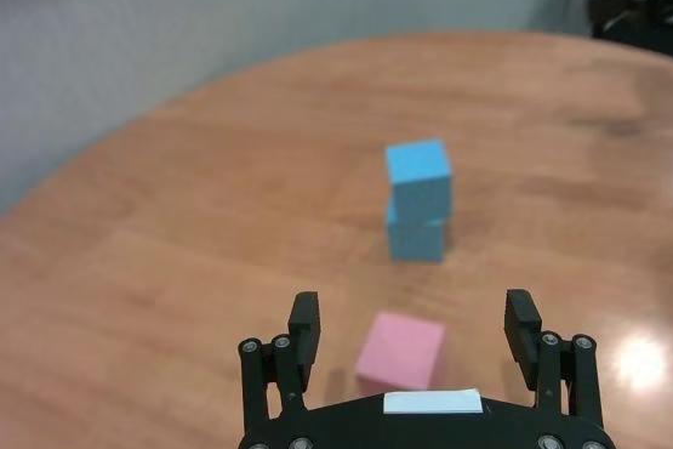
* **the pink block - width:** 3.0 cm
